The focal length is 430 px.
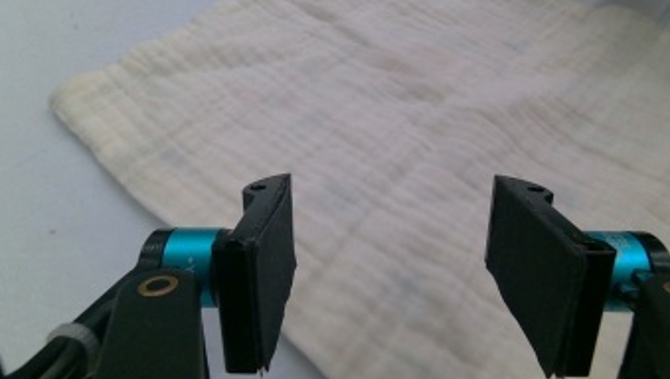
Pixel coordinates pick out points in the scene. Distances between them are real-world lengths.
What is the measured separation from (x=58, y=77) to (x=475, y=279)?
221mm

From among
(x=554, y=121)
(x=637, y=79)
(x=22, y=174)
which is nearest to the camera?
(x=22, y=174)

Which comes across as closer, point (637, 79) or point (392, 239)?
point (392, 239)

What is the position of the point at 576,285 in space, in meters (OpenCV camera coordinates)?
(0.039, 0.016, 0.068)

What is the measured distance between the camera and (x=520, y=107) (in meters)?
0.221

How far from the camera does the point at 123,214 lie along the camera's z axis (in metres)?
0.174

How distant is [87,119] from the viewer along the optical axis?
0.204 m

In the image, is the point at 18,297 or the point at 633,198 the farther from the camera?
the point at 633,198

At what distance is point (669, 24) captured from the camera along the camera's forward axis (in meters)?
0.276

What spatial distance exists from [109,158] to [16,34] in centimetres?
11.5

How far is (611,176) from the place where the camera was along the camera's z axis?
19.6cm

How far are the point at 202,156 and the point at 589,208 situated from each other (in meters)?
0.173

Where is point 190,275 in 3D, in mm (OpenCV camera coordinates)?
(-24, 14, 72)

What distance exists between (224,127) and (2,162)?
0.306 feet

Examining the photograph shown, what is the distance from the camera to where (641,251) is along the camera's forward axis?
0.074 meters

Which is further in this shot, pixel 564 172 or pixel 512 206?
pixel 564 172

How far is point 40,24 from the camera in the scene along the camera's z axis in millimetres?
246

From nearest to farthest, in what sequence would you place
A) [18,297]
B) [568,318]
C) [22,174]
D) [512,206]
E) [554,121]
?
[568,318] → [512,206] → [18,297] → [22,174] → [554,121]

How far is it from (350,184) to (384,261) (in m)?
0.039

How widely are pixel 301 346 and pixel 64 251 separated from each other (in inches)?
3.80

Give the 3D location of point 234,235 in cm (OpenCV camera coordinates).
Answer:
(-1.8, 0.8, 7.8)

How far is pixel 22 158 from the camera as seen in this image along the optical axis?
0.189 meters

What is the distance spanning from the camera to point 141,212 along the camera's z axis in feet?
0.573
